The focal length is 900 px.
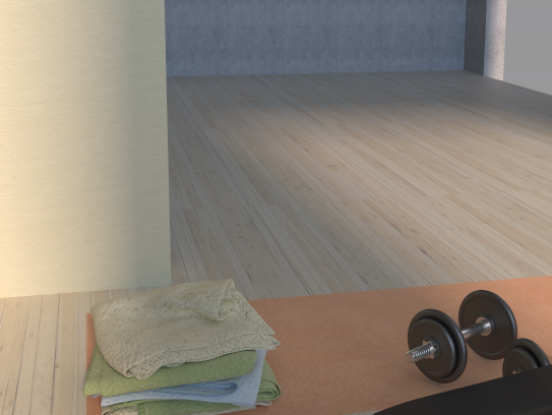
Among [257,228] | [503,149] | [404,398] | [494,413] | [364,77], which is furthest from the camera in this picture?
[364,77]

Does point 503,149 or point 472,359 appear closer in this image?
point 472,359

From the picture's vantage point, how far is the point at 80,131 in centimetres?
263

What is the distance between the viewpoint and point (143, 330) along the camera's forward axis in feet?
6.78

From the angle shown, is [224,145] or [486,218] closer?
[486,218]

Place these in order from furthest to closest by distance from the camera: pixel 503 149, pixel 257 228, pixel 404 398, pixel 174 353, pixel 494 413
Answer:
1. pixel 503 149
2. pixel 257 228
3. pixel 404 398
4. pixel 174 353
5. pixel 494 413

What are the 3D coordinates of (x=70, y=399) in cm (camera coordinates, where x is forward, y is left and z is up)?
(210, 46, -43)

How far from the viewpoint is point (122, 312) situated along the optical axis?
2.15 m

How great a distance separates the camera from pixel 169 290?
7.17 ft

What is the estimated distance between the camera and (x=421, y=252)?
3099 millimetres

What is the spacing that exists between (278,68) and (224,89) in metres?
1.10

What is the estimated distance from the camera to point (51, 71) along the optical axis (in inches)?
101

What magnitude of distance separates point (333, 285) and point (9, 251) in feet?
3.18

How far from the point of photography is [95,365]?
2.00 meters

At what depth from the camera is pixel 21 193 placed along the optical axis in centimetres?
265

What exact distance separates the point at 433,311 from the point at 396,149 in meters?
2.78

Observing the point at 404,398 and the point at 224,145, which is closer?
the point at 404,398

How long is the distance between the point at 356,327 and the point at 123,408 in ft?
2.43

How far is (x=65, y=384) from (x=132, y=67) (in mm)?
937

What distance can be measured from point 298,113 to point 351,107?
1.49ft

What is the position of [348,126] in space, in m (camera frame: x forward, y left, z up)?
(5.46, -0.44, 0.49)

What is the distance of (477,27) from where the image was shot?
8.03 metres

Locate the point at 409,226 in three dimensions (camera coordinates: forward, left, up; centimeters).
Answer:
(341, -50, -7)
